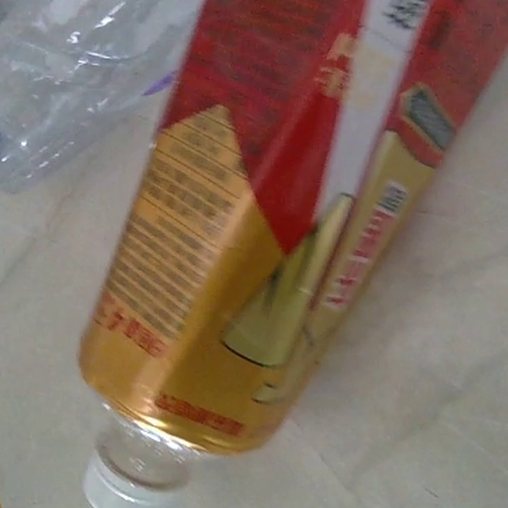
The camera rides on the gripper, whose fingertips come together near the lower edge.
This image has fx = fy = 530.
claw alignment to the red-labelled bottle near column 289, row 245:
right: 0.6 cm, up: 3.1 cm
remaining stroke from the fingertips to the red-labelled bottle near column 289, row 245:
4.2 cm
